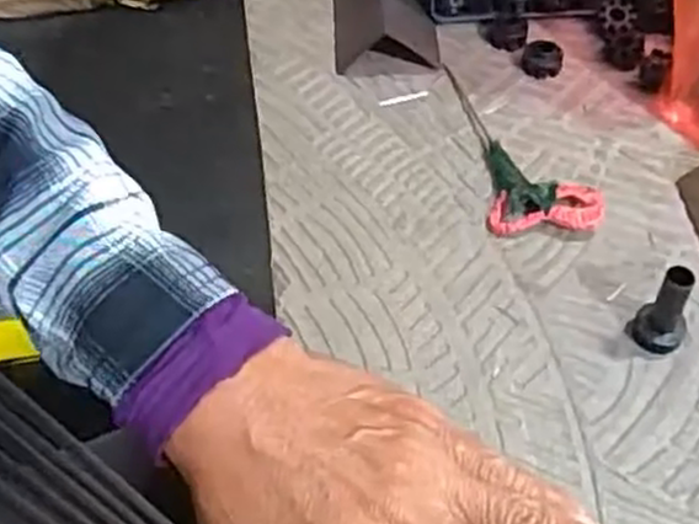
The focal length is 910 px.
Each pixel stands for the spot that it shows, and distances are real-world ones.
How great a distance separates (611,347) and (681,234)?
64 millimetres

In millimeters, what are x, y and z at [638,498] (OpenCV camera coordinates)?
(94, 76, 303)

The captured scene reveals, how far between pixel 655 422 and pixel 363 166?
0.523 feet

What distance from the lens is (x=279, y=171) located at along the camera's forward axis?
1.295ft

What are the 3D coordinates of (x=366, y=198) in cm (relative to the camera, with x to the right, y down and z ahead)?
(0.7, -2.8, 38.4)

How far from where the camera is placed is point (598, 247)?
1.190ft

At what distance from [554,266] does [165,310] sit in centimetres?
15.2

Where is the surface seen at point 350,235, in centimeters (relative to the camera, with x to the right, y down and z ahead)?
(0.1, -1.2, 37.5)

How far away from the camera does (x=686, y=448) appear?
0.31m

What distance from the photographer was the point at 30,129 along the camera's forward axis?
0.32 meters

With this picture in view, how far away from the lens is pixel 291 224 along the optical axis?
380mm

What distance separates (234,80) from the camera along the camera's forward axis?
1.64 metres

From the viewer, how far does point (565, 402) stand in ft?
1.06

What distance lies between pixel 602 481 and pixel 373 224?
0.13 m

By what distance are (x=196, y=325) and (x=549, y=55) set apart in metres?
0.22

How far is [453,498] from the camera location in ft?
0.93

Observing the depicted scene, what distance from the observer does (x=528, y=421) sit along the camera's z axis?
32.2 cm

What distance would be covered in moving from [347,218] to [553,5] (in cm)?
16.3
